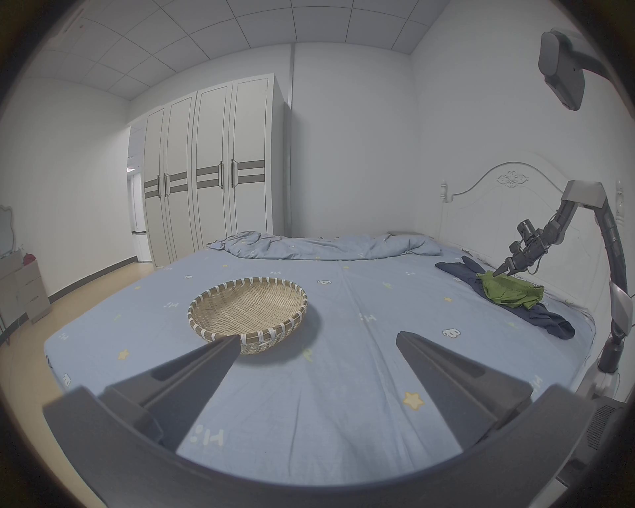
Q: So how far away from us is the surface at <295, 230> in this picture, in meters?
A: 1.942 m.
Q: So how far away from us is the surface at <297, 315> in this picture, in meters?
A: 0.333 m.
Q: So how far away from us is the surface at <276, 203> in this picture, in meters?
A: 1.521 m.
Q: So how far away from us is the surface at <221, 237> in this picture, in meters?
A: 1.449 m.
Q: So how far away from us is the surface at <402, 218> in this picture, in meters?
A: 1.876 m.
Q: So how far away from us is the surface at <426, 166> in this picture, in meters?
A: 1.564 m.
